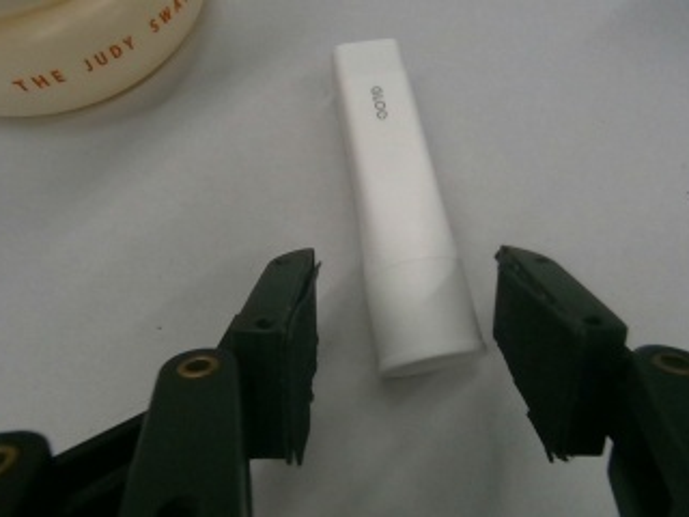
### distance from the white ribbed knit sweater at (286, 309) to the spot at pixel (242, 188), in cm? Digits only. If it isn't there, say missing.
missing

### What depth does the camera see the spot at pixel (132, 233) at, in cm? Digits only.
12.8

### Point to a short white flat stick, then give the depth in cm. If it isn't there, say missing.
(405, 203), 10.9 cm

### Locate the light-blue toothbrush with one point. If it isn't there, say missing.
missing

